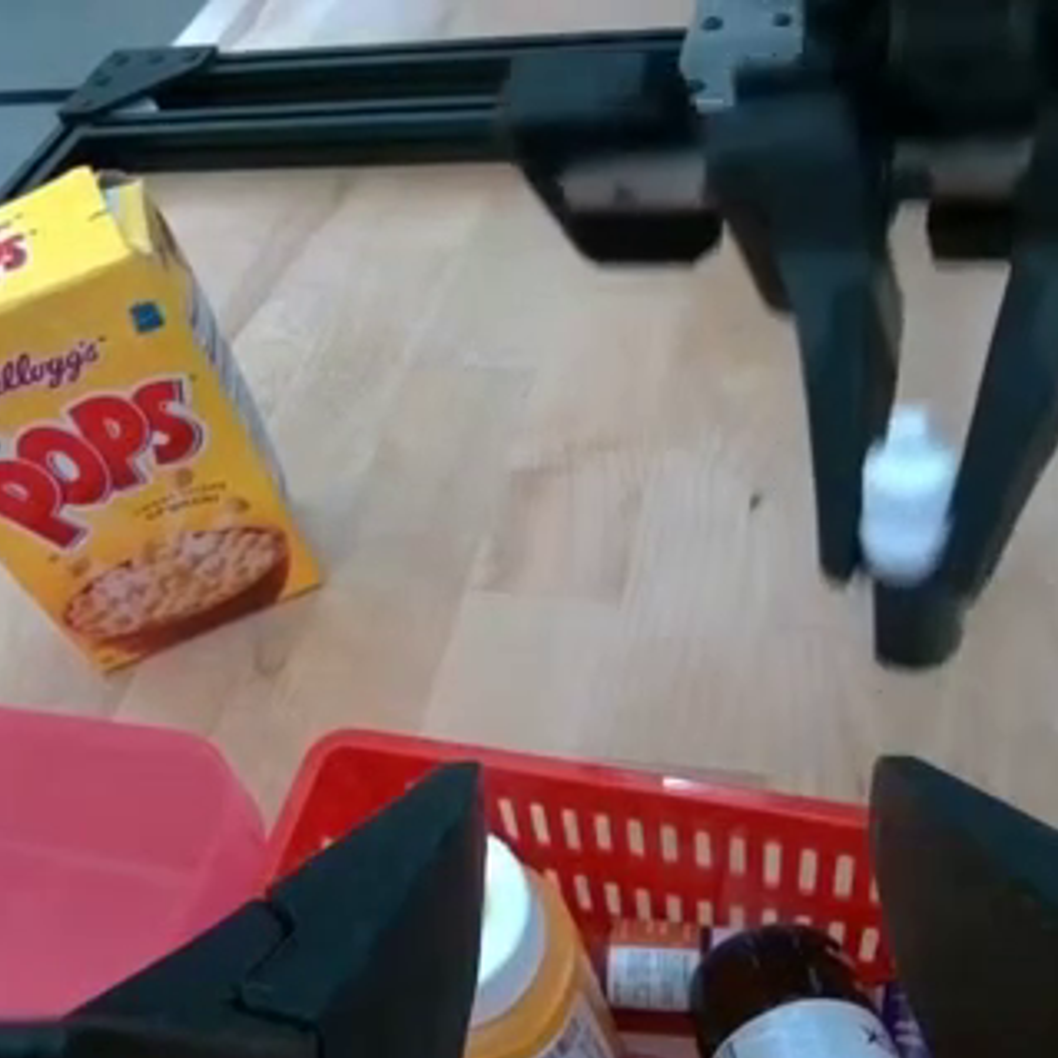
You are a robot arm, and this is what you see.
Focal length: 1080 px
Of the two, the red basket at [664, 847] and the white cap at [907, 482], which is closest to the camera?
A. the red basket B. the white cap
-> B
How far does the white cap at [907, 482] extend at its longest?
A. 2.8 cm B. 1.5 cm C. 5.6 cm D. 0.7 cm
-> A
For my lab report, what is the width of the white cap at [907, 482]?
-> 1.3 cm
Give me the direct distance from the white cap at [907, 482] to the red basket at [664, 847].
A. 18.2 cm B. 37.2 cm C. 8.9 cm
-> C
